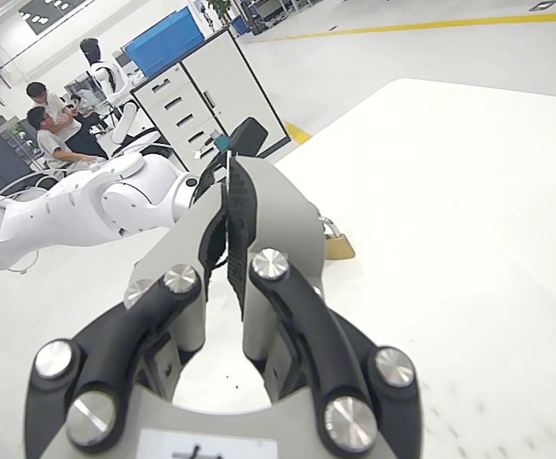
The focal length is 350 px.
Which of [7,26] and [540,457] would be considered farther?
[7,26]

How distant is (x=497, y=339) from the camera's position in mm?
302

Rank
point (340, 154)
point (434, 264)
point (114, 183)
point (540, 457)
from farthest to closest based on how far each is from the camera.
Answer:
point (340, 154)
point (114, 183)
point (434, 264)
point (540, 457)

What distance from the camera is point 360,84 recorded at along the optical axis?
2.72 m

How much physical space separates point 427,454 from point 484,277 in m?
0.15

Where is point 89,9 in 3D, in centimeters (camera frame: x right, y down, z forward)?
(-313.0, -376.8, 514.0)

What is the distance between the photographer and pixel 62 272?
2830 mm

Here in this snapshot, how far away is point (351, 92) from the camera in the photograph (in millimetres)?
2697

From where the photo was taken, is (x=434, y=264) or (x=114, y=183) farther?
(x=114, y=183)

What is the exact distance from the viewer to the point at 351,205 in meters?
0.50

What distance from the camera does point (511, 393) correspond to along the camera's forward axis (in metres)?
0.27

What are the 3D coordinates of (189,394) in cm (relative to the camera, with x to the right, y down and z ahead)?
(-9.6, 18.3, 40.4)

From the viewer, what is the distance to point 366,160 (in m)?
0.56

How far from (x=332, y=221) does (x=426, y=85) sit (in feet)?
1.08

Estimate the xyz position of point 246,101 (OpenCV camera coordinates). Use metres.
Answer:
(-0.158, -0.756, 2.024)

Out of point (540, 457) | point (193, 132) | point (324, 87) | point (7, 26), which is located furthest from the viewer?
point (7, 26)

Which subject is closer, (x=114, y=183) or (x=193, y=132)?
(x=114, y=183)

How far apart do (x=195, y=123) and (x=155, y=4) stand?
5.17m

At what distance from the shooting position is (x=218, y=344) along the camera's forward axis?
437 mm

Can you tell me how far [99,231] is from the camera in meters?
0.48

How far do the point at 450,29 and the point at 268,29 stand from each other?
154.04 inches

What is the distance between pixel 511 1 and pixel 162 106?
245.3cm

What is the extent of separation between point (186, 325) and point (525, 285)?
1.055 feet
